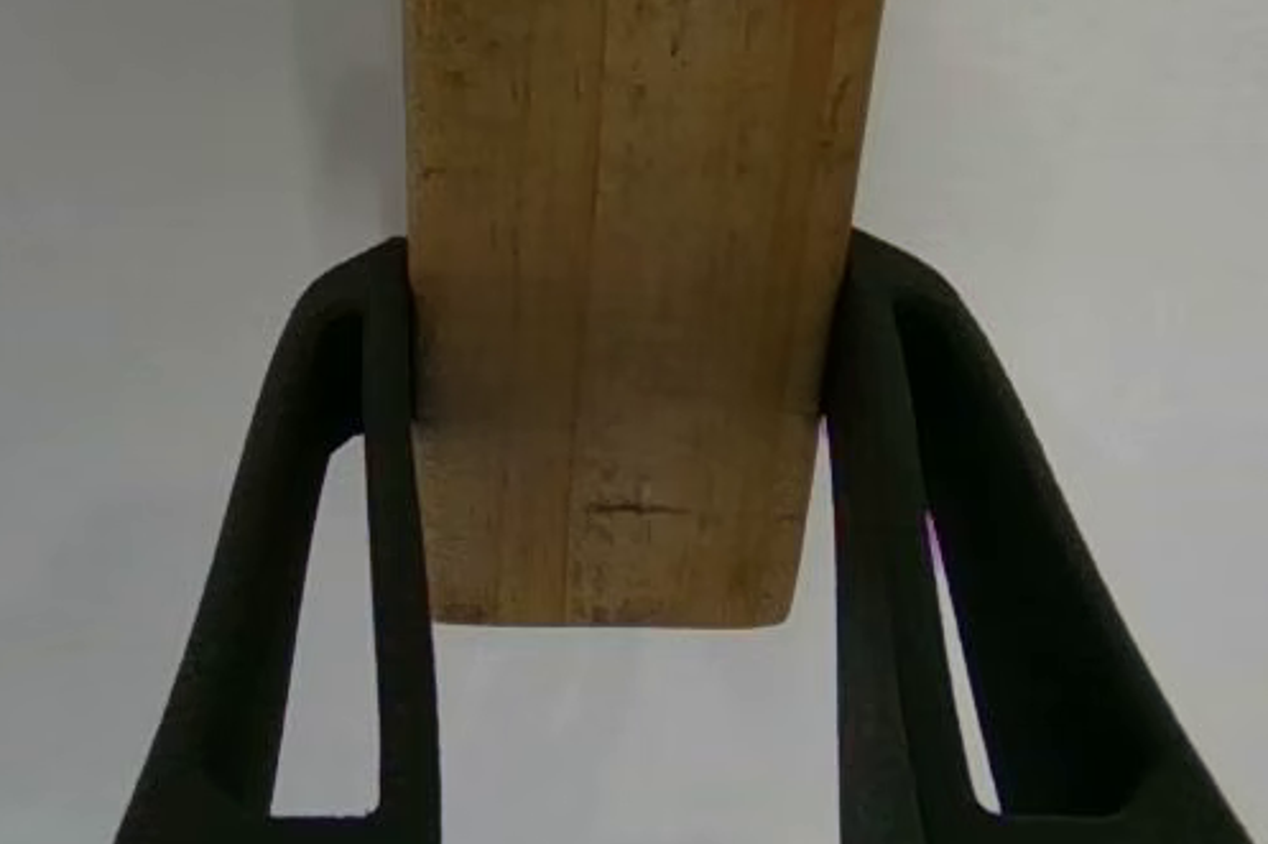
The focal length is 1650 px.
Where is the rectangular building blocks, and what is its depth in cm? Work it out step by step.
Location: (634, 182)
Edge pixels: (406, 191), (855, 191)
Apparent size = 855 - 406 = 449 px
True size ≈ 3.5 cm
Distance = focal length · true size / apparent size = 1650 · 3.5 / 449 = 12.9 cm
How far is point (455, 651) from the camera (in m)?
0.223
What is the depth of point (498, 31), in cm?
12.2
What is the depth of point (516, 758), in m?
0.232
